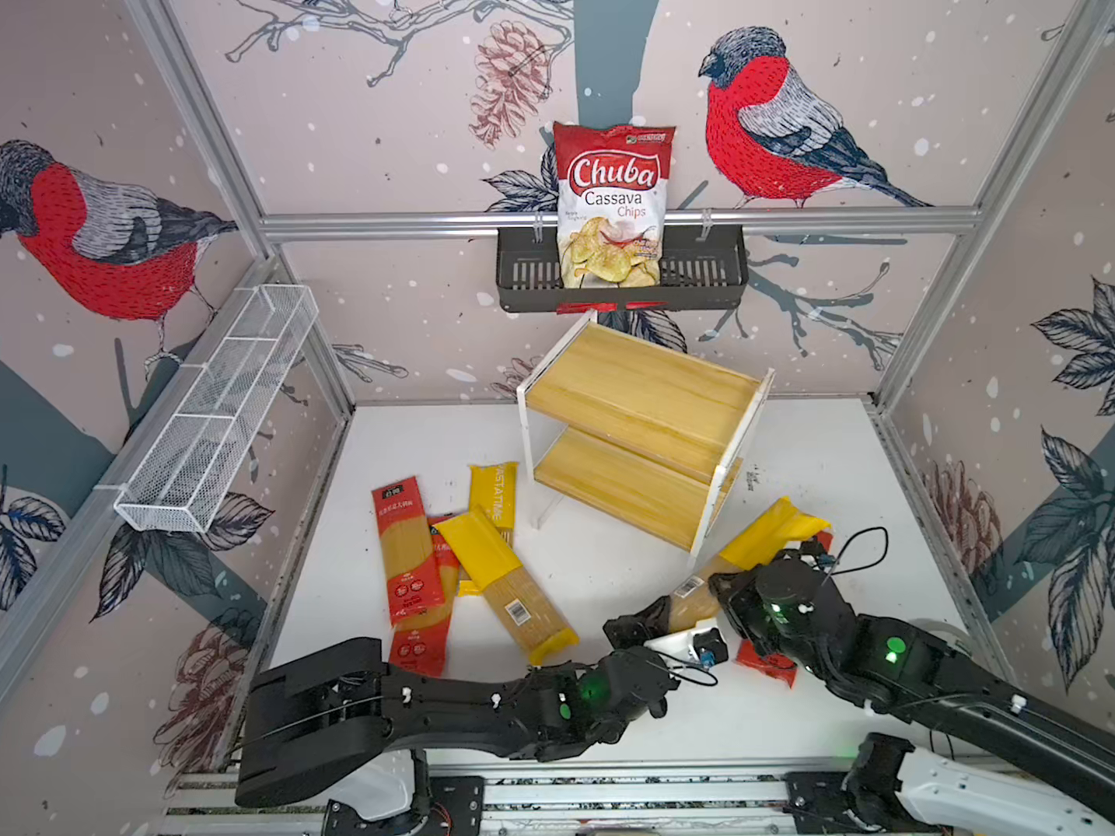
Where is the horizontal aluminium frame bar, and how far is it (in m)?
(669, 217), 0.891 m
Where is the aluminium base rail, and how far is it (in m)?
(719, 831), 0.732 m
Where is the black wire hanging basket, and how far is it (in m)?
(696, 272), 1.085 m
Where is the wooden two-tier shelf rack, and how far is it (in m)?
(644, 435), 0.737 m
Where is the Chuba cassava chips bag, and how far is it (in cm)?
(613, 180), 85.2 cm
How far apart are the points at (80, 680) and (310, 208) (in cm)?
72.9
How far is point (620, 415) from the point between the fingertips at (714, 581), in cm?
25.7
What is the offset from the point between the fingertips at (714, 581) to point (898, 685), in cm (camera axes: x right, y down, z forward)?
10.4, 3.2, -25.9
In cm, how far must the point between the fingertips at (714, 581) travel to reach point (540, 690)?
29.2
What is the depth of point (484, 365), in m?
1.208
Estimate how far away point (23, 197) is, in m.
0.582
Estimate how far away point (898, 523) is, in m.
1.058
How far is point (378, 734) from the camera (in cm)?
42.9
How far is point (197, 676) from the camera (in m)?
0.814
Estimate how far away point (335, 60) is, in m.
0.794
